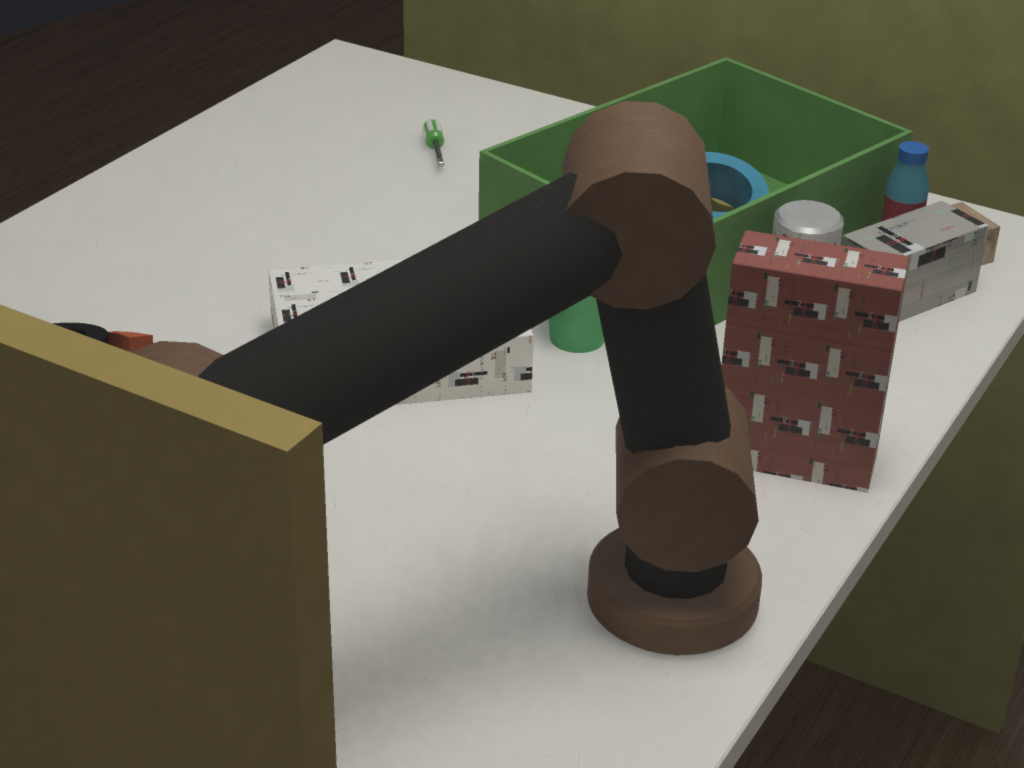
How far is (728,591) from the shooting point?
135.5cm

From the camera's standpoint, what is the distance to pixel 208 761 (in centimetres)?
70.0

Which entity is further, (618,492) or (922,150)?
(922,150)

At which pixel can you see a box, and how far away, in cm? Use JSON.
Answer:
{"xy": [812, 354], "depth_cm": 146.9}

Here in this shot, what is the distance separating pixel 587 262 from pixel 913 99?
1136 millimetres

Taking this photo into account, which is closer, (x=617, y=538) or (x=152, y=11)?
(x=617, y=538)

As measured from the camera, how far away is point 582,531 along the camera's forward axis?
4.826 feet

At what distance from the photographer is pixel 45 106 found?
168.91 inches

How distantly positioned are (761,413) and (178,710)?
89.5 centimetres

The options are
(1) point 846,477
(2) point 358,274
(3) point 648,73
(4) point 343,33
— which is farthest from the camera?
(4) point 343,33

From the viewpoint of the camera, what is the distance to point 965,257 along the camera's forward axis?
1.783 meters

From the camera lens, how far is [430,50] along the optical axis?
2509 millimetres

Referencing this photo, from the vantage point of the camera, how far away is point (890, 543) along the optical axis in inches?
98.41

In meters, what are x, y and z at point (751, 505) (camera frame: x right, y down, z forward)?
(0.172, 0.087, 1.275)

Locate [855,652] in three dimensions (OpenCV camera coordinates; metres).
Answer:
(0.509, 0.398, 2.626)

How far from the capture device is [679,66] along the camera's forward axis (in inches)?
91.12

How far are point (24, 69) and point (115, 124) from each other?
1.398 ft

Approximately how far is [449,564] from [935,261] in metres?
0.631
